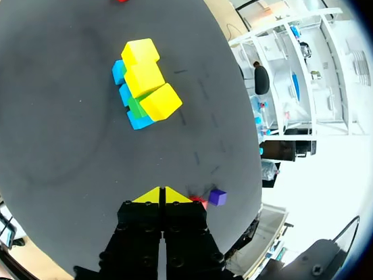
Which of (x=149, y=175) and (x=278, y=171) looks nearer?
(x=149, y=175)

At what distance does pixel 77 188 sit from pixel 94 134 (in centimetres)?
8.8

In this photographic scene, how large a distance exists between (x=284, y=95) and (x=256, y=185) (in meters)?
1.12

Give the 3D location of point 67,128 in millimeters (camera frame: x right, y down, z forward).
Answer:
(-166, -16, 148)

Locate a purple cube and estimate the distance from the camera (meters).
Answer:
(218, 197), 0.306 meters

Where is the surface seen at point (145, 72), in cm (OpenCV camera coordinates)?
(-4.0, -7.0, 13.1)

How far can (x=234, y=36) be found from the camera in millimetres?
1830

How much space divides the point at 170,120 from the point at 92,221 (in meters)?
0.23

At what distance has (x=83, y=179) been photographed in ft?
0.54

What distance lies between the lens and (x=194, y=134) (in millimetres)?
290

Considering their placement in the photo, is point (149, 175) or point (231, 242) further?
point (231, 242)

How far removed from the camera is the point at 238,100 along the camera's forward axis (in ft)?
1.30

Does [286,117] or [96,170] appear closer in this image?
[96,170]

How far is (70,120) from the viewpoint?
0.15 m

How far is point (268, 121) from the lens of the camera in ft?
4.84

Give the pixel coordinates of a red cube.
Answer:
(197, 198)

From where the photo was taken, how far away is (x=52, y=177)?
0.432 feet

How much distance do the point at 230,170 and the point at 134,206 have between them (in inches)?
13.59

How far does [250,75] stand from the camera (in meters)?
1.34
